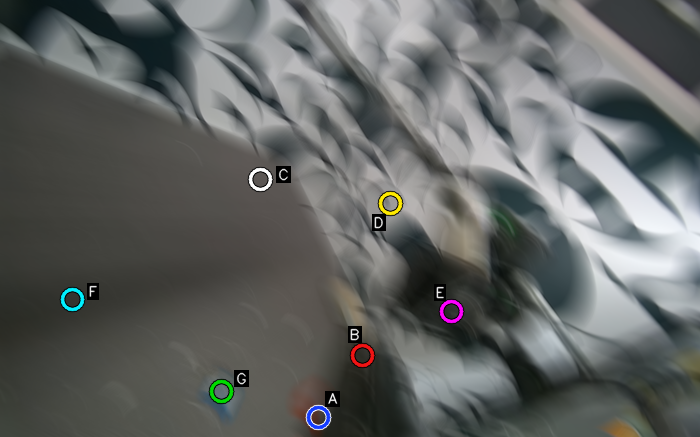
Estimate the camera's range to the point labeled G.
Approx. 375 mm

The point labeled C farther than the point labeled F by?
Approx. 457 mm

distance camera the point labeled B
Approx. 83 mm

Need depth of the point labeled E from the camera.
Approx. 222 mm

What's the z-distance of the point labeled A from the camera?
Approx. 63 mm

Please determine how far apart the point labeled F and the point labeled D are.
Approx. 730 mm

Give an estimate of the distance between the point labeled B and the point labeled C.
Approx. 753 mm

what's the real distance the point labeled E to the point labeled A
Approx. 190 mm

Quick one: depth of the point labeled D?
Approx. 850 mm

